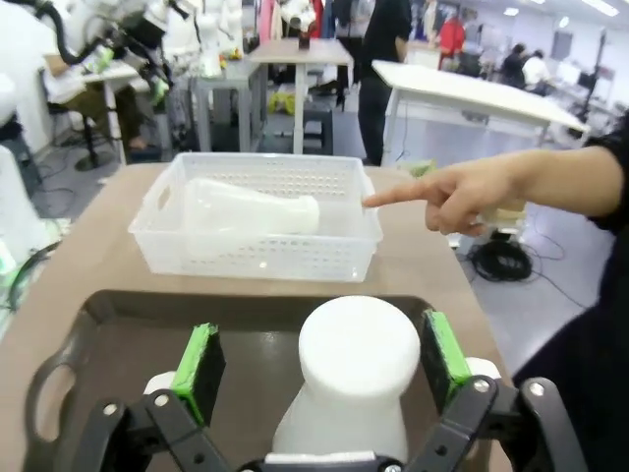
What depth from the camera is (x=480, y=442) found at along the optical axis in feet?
0.791

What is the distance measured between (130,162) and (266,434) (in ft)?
8.763

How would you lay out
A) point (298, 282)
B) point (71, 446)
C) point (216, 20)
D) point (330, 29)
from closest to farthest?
point (71, 446) < point (298, 282) < point (216, 20) < point (330, 29)

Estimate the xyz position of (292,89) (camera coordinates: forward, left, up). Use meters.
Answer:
(3.903, 0.272, 1.792)

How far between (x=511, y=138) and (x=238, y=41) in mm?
3348

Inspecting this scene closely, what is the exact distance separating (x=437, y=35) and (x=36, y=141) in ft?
17.008

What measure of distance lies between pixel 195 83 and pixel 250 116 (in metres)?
0.425

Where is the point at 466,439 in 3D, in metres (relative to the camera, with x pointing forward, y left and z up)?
(0.075, -0.038, -0.049)

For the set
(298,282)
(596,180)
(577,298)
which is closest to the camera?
(596,180)

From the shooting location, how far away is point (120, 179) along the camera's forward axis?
614mm

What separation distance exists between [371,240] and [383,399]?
25.9 cm

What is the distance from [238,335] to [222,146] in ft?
7.422

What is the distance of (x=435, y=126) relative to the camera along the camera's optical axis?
3.801m

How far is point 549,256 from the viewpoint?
1.976m

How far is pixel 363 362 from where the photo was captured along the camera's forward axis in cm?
13.0

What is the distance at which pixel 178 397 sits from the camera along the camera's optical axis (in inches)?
4.05

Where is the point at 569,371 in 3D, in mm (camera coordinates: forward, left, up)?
(313, -287, -144)

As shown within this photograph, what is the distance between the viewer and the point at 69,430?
243mm

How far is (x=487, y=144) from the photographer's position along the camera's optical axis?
11.608 ft

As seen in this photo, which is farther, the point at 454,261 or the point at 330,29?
the point at 330,29

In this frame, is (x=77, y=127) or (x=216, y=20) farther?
(x=77, y=127)

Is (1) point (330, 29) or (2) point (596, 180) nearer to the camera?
(2) point (596, 180)

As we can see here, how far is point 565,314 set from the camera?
1.566 metres
